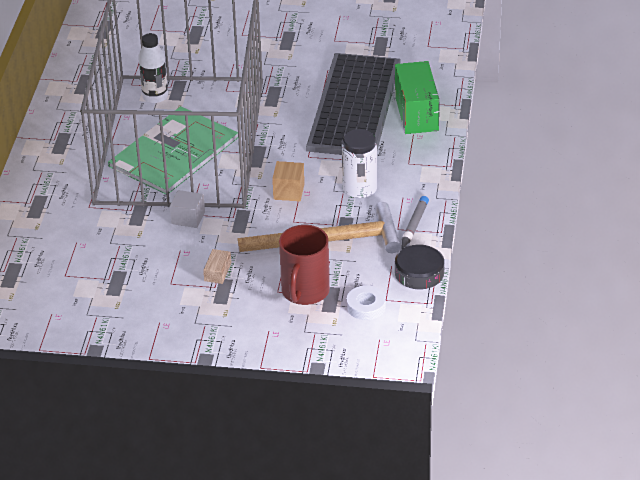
Prompt: Next, the distance between the hammer @ 338,233 and the keyboard @ 352,100. (in m) No need to be exact. Tell me briefly.
Response: Around 0.4m, point to point.

Prompt: Tell me if the jar would slide into a 0.12m opening without touching the sides. Reply YES or NO.
Response: YES

Prompt: Give an estimate of the distance between the jar @ 359,163 and the block @ 217,266. (in m) No need to be exact. Tell me briefly.
Response: Approximately 0.3m.

